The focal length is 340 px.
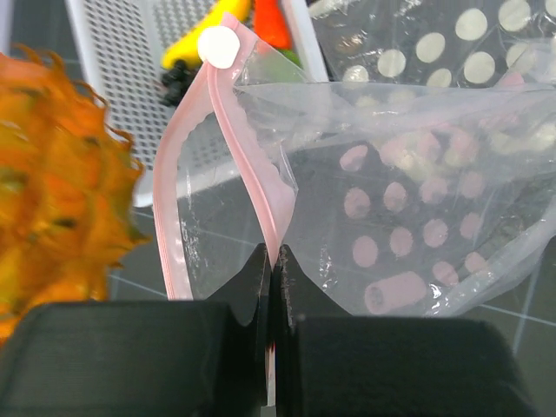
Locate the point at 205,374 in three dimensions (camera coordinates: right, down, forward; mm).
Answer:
(-7, 16, 32)

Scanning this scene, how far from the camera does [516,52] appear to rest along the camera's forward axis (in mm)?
316

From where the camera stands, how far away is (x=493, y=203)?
12.78 inches

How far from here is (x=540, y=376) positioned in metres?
0.33

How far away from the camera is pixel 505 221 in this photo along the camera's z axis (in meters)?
0.32

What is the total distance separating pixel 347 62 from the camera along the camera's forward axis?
341 millimetres

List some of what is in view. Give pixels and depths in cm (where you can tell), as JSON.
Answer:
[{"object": "pink zipper", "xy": [252, 165], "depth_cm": 14.0}, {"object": "banana", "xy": [193, 43]}]

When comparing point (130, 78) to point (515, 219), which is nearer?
point (515, 219)

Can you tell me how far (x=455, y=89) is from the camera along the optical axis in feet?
1.06

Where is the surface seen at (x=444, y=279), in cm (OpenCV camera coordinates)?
(15.8, 6.8, 32.3)

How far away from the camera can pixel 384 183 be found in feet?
1.07

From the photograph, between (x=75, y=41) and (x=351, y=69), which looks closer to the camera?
(x=351, y=69)

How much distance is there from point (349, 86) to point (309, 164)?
8.6cm

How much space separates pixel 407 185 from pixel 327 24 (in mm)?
179

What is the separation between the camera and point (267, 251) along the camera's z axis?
12.6 centimetres

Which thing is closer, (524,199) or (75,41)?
(524,199)

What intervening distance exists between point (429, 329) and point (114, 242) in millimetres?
97

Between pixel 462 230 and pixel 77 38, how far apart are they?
0.47m
